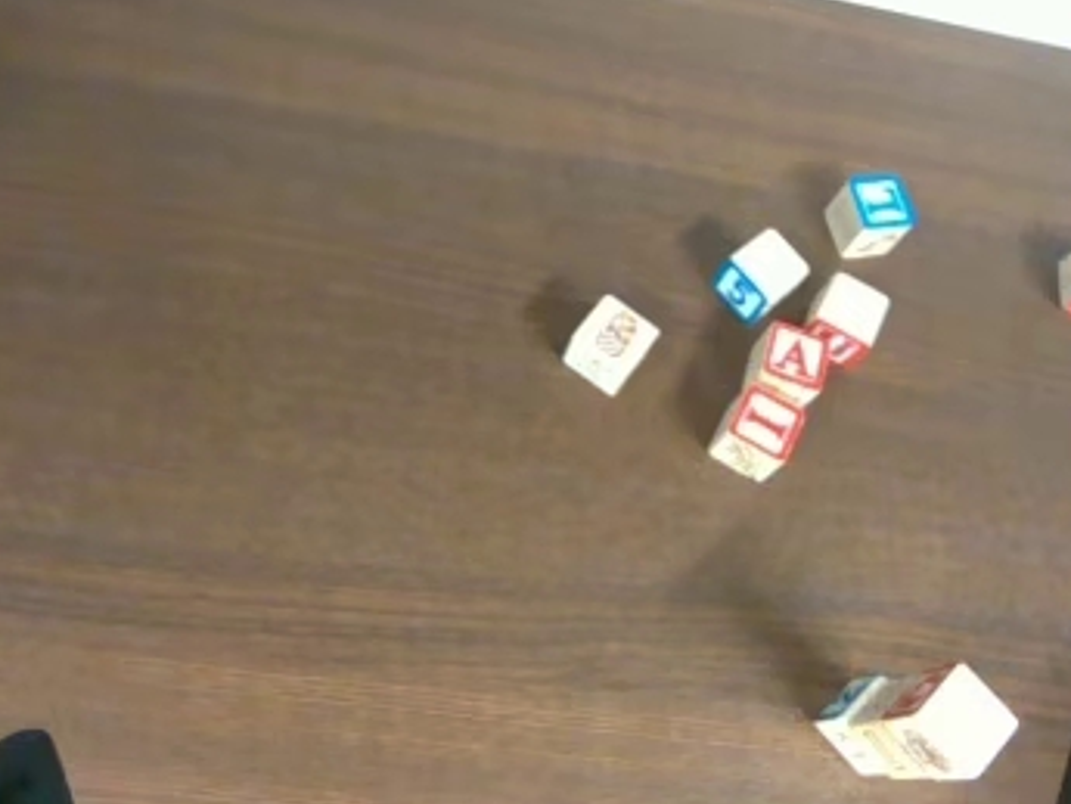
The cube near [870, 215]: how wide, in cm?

It measures about 4.5 centimeters.

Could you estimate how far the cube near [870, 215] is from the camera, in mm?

The cube near [870, 215] sits about 524 millimeters away.

